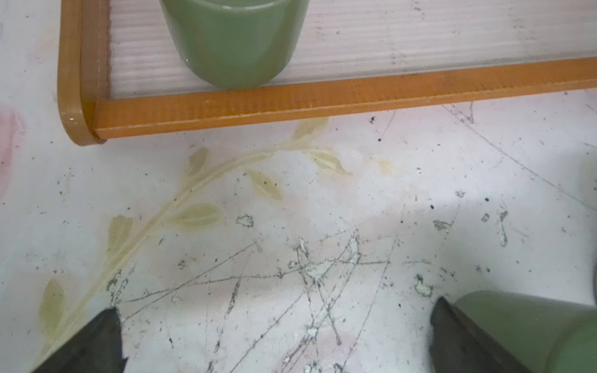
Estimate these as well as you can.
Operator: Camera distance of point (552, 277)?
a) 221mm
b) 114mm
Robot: a) 221mm
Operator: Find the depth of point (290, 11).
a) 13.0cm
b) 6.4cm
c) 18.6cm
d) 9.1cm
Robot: a) 13.0cm
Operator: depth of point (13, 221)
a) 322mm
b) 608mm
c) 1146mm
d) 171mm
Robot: d) 171mm
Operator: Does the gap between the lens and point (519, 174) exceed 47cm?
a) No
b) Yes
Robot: a) No
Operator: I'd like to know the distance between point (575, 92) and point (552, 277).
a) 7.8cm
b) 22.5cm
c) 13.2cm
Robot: c) 13.2cm
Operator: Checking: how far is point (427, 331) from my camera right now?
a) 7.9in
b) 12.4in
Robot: a) 7.9in
